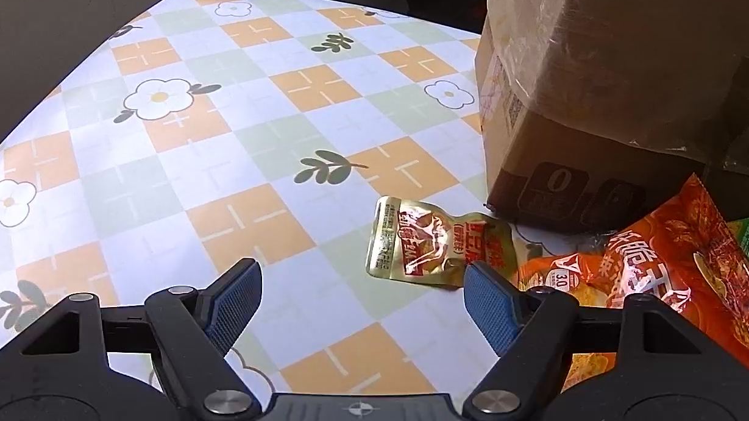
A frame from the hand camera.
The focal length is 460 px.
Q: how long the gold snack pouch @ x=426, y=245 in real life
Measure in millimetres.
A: 87 millimetres
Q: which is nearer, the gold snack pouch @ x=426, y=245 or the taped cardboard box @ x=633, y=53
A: the taped cardboard box
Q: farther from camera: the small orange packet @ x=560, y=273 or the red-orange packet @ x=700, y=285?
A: the small orange packet
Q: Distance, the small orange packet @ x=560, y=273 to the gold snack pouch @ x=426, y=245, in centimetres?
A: 7.7 centimetres
